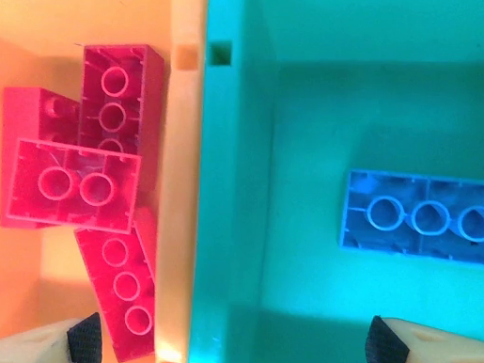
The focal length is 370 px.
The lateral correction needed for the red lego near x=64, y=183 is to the left.
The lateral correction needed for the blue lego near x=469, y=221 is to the right.
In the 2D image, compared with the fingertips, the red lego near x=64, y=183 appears higher.
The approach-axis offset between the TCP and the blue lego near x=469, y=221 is 4.9 centimetres.
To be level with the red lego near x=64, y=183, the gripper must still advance 6.9 centimetres.
